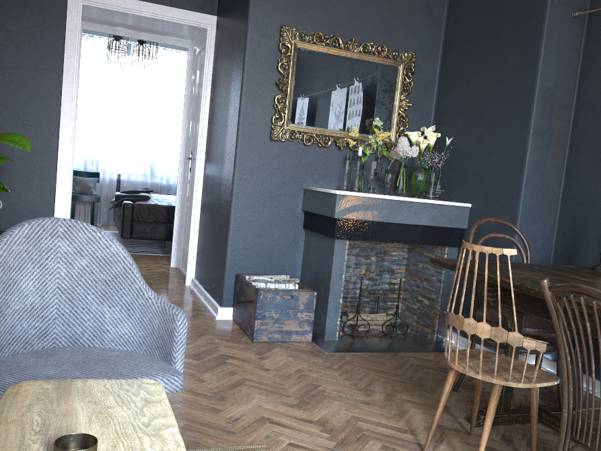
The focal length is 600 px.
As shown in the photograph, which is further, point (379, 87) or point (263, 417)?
point (379, 87)

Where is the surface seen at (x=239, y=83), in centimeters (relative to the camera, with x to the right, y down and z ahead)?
(-41, -96, 408)

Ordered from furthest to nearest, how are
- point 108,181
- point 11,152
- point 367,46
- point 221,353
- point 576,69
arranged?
point 108,181 → point 11,152 → point 367,46 → point 576,69 → point 221,353

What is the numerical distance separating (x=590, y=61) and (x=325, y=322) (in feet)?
7.39

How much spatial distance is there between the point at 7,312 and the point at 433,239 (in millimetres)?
2806

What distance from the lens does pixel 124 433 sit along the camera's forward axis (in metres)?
1.04

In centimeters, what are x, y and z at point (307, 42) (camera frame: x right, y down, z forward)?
(5, -126, 412)

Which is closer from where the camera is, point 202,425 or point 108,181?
point 202,425

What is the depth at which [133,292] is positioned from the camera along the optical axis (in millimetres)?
1946

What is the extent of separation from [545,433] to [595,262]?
3.87 ft

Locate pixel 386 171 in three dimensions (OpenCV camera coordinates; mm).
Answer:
(644, -404, 4456)

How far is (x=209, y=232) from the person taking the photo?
15.4ft

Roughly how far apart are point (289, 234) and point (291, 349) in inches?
37.7

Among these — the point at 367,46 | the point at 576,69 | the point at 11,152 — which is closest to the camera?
the point at 576,69

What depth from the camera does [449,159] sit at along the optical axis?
430 cm

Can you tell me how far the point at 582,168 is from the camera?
3506 mm

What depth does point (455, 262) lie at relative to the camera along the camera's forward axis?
2.59 m

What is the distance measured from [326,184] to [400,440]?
2.24m

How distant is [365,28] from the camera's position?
4275 millimetres

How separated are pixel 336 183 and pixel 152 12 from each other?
2.07m

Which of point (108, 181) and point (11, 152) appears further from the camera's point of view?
point (108, 181)

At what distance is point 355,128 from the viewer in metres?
4.17

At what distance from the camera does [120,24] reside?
5492 mm
